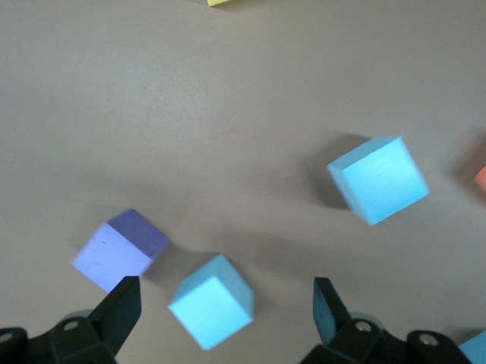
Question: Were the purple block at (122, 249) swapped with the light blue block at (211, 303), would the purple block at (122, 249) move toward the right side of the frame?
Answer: Yes.

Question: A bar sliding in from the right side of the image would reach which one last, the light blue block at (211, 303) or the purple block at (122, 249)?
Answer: The purple block.

